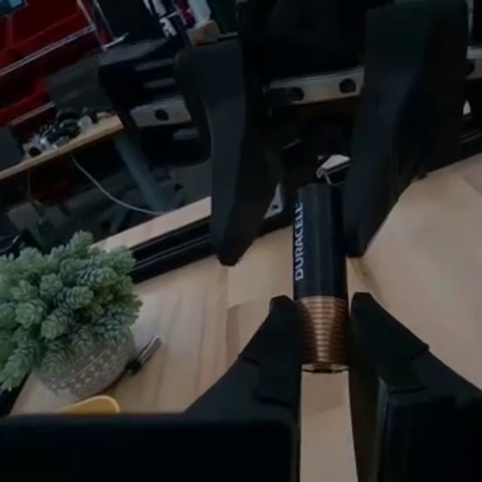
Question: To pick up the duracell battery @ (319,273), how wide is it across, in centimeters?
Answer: approx. 1.3 centimeters

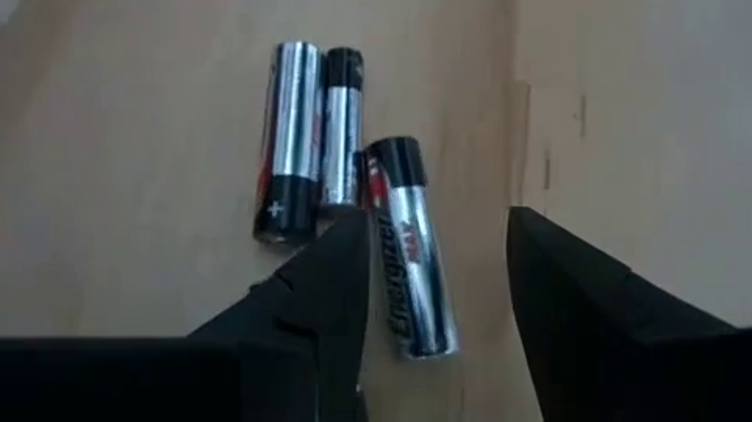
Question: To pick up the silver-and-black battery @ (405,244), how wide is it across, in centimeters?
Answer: approx. 1.2 centimeters

